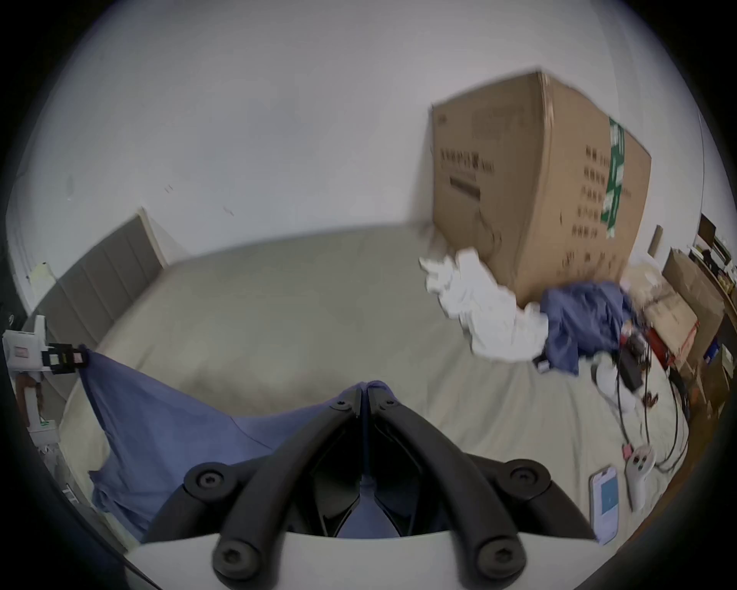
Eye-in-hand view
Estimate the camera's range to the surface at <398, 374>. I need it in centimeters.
36.5
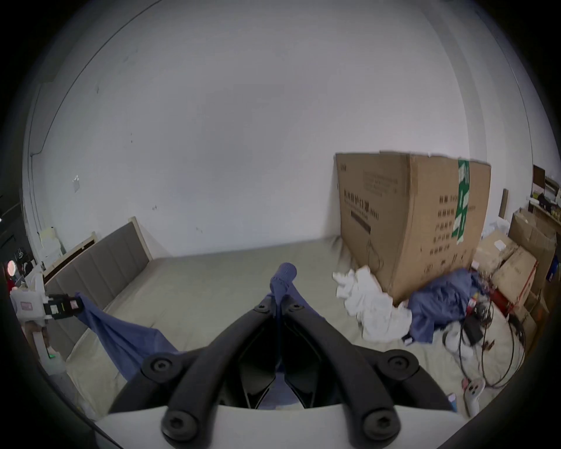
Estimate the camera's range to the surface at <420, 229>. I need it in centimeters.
34.9
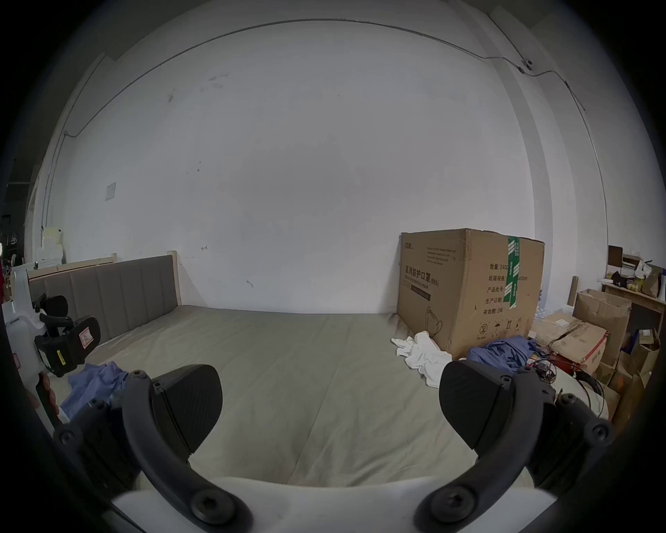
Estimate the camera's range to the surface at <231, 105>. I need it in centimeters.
98.5
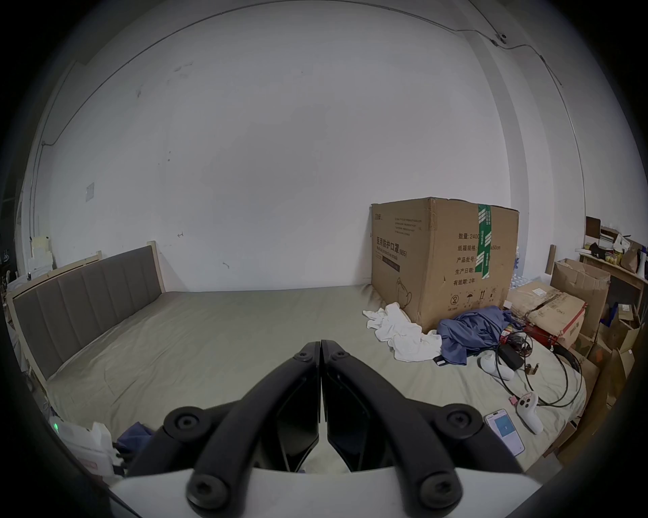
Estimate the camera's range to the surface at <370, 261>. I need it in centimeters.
118.6
